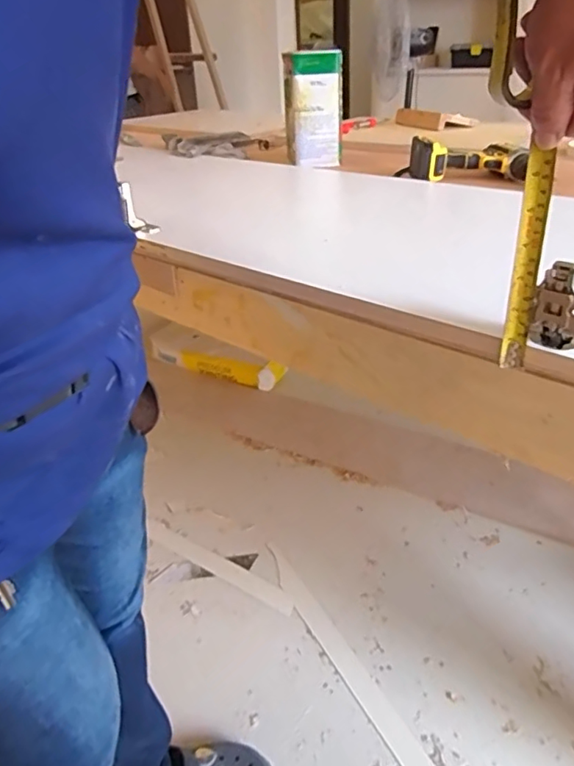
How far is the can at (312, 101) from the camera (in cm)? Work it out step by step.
Opposite edges: (312, 50), (312, 168)
Physical size ≈ 25.6 cm
Size in pixels = 168 - 50 = 118 px
Focal length ≈ 540 px
Distance from the camera = focal length * physical size / size in pixels = 540 * 25.6 / 118 = 117.2 cm
